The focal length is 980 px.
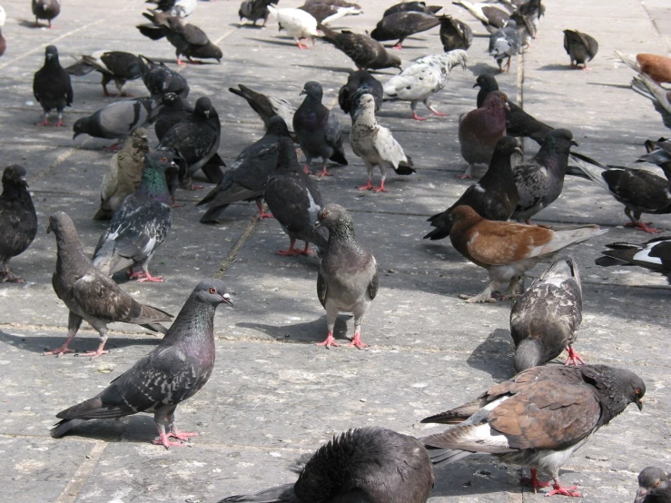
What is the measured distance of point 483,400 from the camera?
15.0ft

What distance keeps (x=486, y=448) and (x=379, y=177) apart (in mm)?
5783

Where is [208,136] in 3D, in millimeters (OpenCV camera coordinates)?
(-1179, -1065, 9094)

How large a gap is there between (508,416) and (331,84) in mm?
9221

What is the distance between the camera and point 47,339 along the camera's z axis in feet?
19.7

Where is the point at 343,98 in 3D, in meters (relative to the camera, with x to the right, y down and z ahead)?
(0.09, -1.78, 11.39)

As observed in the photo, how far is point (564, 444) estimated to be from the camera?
14.5ft

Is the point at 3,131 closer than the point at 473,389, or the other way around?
the point at 473,389

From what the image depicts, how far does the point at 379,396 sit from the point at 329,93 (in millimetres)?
7798

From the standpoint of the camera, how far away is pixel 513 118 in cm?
1017

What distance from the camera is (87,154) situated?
9.98 m

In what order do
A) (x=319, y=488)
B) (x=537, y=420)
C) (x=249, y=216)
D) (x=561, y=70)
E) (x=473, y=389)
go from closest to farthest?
(x=319, y=488), (x=537, y=420), (x=473, y=389), (x=249, y=216), (x=561, y=70)

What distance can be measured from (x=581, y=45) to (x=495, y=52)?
4.98 feet

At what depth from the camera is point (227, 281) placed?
7.05 metres

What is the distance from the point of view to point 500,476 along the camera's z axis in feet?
15.4

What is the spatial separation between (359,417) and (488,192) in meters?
3.15

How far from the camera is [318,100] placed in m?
9.73

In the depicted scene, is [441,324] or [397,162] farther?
[397,162]

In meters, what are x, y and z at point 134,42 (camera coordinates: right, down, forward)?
(-3.07, -3.20, 14.99)

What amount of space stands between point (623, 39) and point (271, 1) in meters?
5.93

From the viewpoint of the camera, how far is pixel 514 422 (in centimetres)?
439

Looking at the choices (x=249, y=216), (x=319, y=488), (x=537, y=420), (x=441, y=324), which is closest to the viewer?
(x=319, y=488)
